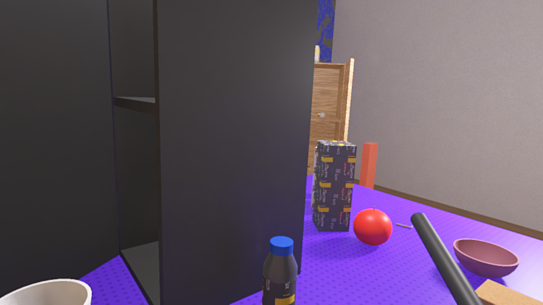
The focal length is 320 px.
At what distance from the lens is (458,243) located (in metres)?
0.61

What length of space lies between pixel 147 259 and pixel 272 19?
0.43 m

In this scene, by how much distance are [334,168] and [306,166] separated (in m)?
0.20

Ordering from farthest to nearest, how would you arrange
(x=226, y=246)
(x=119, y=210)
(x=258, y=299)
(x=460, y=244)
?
(x=460, y=244) > (x=119, y=210) > (x=258, y=299) > (x=226, y=246)

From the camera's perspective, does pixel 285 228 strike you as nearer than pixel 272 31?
No

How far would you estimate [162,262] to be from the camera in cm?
38.0

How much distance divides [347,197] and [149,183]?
412 millimetres

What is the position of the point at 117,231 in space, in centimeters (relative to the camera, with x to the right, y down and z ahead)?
(-27.4, 14.0, 56.0)

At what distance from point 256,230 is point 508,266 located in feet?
1.38

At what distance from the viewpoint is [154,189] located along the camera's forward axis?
58.2cm

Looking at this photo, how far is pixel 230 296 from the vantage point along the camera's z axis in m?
0.45

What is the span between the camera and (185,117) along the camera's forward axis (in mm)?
365

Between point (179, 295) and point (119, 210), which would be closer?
point (179, 295)

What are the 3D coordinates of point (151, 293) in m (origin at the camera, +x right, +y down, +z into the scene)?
(-0.170, 0.201, 0.448)

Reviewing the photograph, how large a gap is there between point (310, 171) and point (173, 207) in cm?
157.7

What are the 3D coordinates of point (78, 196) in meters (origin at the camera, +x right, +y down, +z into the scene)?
(-0.292, 0.067, 0.478)

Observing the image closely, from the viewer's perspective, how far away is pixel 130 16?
50.9 centimetres

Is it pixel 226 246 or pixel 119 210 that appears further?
pixel 119 210

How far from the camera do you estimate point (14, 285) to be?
0.40 metres

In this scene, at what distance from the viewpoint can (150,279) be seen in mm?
482

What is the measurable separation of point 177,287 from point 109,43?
1.262 feet

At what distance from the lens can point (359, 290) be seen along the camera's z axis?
0.50m

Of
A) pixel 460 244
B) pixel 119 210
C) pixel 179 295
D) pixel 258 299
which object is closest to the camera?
pixel 179 295
